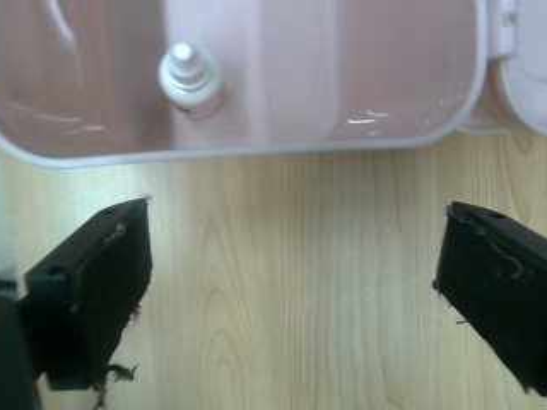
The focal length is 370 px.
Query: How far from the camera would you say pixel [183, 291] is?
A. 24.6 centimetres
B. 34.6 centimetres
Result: A.
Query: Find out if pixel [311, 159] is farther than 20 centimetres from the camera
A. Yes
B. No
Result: A.
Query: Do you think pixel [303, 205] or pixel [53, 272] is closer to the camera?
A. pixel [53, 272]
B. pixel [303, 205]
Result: A.
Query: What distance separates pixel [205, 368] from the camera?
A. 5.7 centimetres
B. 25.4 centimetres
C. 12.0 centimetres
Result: B.
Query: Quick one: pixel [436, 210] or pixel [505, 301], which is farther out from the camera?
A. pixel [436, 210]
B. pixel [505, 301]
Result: A.
